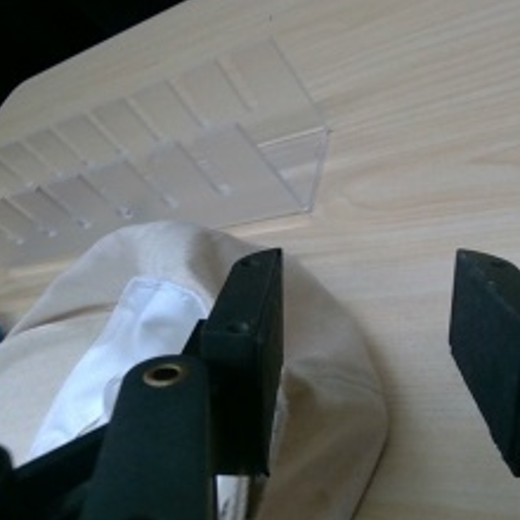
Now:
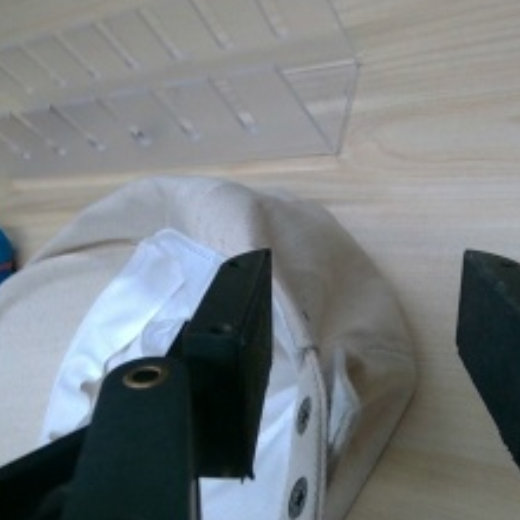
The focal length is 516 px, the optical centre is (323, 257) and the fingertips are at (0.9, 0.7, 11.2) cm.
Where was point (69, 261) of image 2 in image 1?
[46, 331]
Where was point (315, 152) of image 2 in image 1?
[288, 212]
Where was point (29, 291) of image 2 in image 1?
[5, 366]
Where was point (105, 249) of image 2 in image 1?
[82, 317]
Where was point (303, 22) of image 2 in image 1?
[273, 96]
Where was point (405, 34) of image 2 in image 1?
[369, 101]
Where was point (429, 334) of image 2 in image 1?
[401, 376]
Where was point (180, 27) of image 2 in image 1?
[162, 111]
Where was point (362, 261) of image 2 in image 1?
[328, 301]
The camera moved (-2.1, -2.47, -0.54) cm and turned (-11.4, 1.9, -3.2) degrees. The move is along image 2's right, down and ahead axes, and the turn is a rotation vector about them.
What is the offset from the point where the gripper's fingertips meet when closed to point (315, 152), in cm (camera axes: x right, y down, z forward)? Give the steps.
In image 1: (288, 212)
Lens distortion: small
Without the rotation = (288, 212) rotated by (11.4, -1.9, 3.2) degrees = (275, 103)
Disparity in y = 103 - 152 = -49 px
Pixels from centre = 103 - 257 = -154 px
Depth = (focal length × move down - pixels from centre × move ahead) / disparity = (516 × (-2.47) - (-154) × (-0.54)) / (-49) = (-1274.52 - 83.16) / (-49) = -1357.68 / (-49) = 27.7 cm
Right of the camera = (x - centre x) × depth / focal length = (315 - 323) × 27.7 / 516 = -0.4 cm
Down from the camera = (y - centre y) × depth / focal length = (152 - 257) × 27.7 / 516 = -5.6 cm
Offset = (right, down, depth) - fingertips = (-0.4, -5.6, 27.7) - (0.9, 0.7, 11.2) = (-1.3, -6.3, 16.5) cm
Would closing now pinch that exact spot? no
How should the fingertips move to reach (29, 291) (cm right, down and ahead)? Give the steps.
In image 1: (5, 366)
Lens distortion: small
Without the rotation = (5, 366) rotated by (11.4, -1.9, 3.2) degrees = (-16, 245)
Disparity in y = 245 - 291 = -46 px
Pixels from centre = 245 - 257 = -12 px
Depth = (focal length × move down - pixels from centre × move ahead) / disparity = (516 × (-2.47) - (-12) × (-0.54)) / (-46) = (-1274.52 - 6.48) / (-46) = -1281 / (-46) = 27.8 cm
Right of the camera ≈ -16.0 cm
Down from the camera ≈ 1.9 cm
Offset = (right, down, depth) - fingertips = (-16.0, 1.9, 27.8) - (0.9, 0.7, 11.2) = (-16.9, 1.2, 16.6) cm
Would closing now pinch that exact spot? no
